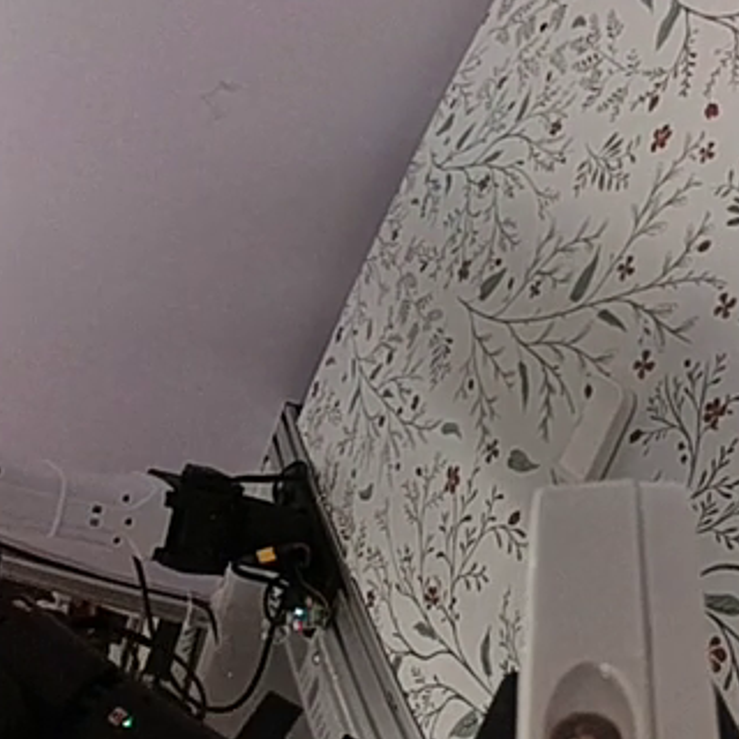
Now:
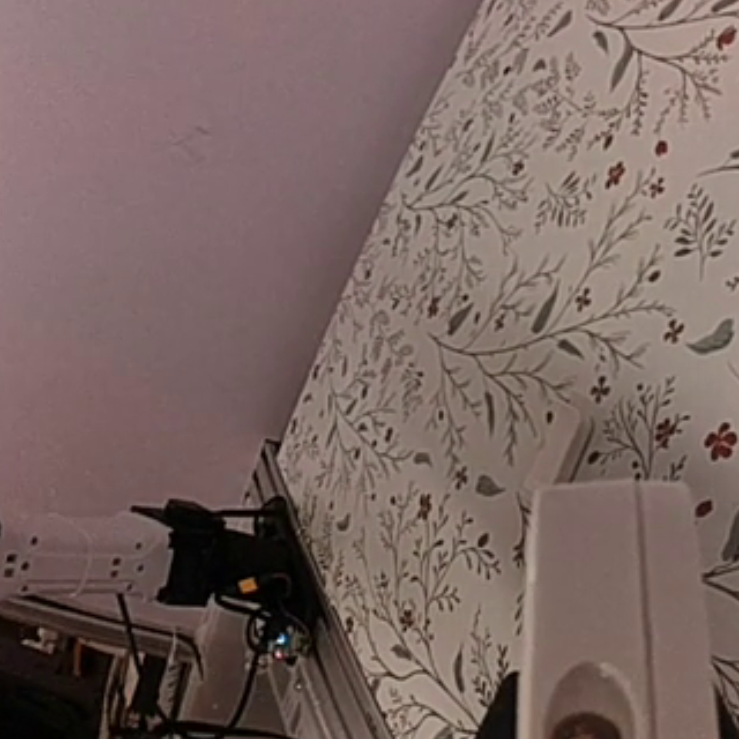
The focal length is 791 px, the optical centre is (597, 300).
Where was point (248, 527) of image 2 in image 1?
[267, 494]
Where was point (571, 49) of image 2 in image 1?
[613, 6]
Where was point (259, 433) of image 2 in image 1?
[280, 395]
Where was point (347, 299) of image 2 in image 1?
[373, 259]
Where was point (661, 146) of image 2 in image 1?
[711, 109]
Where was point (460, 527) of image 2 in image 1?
[490, 503]
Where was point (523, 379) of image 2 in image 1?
[559, 350]
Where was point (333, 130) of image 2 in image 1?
[361, 86]
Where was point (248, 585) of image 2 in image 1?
[266, 555]
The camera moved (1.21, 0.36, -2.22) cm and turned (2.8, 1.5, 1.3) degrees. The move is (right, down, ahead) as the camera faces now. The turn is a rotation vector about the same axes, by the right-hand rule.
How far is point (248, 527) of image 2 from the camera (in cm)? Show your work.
Same point in image 1: (267, 494)
Lens distortion: too large to triangulate
Estimated depth ≈ 71.4 cm
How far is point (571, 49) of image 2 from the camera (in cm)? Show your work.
Same point in image 1: (613, 6)
Lens distortion: too large to triangulate
Estimated depth ≈ 58.2 cm
